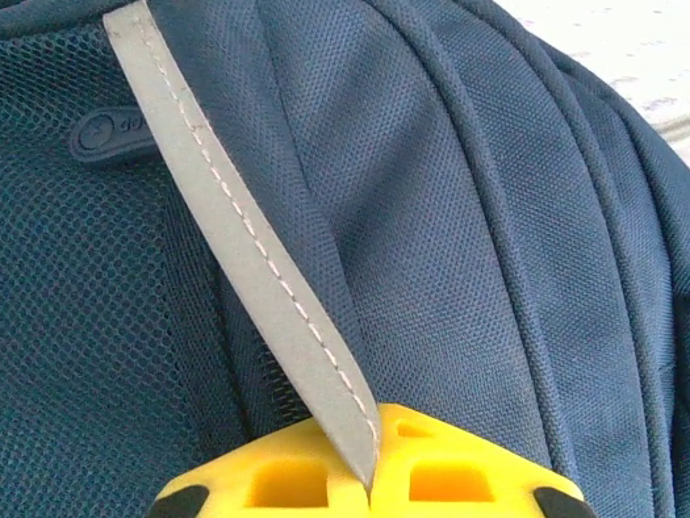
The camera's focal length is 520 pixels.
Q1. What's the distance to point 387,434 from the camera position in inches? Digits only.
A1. 3.1

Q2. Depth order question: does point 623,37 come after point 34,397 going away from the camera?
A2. Yes.

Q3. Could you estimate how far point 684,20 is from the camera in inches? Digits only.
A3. 23.5

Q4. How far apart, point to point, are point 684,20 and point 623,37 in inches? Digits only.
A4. 2.6

